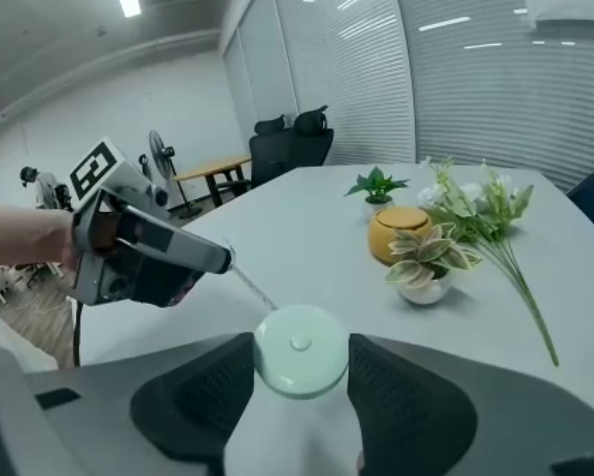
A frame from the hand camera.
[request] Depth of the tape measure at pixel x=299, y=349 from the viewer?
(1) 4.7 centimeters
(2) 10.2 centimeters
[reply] 2
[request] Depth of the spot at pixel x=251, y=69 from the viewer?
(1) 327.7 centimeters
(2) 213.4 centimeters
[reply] 2
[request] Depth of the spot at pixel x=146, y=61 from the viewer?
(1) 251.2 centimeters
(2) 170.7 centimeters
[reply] 1
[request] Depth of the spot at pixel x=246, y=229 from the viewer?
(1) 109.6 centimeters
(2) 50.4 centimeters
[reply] 2
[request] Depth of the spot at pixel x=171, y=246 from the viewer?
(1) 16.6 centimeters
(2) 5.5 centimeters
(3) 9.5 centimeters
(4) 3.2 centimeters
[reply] 1
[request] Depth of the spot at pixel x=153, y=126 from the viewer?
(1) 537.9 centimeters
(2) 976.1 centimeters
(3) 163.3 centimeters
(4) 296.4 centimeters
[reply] 4
